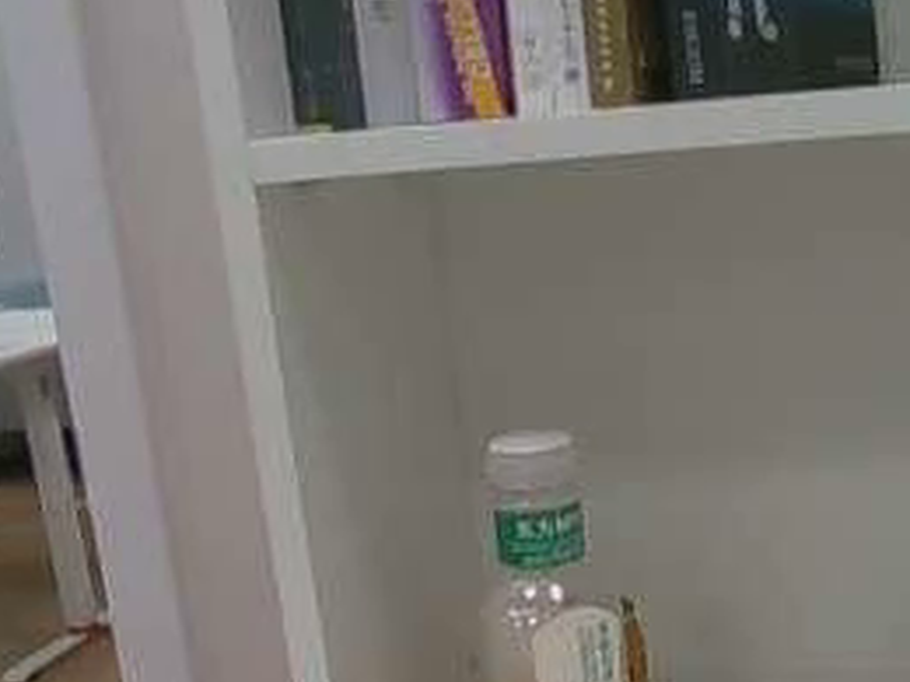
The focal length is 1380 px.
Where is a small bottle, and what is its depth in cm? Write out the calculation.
Pixel: (551, 638)
Edge pixels: (489, 654), (625, 643)
Size in pixels = sqrt((625 - 489)^2 + (654 - 643)^2) = 136 px
True size ≈ 6.2 cm
Distance = focal length * true size / size in pixels = 1380 * 6.2 / 136 = 62.9 cm
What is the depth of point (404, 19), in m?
0.603
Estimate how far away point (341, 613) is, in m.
0.631
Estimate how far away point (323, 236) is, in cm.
63.1
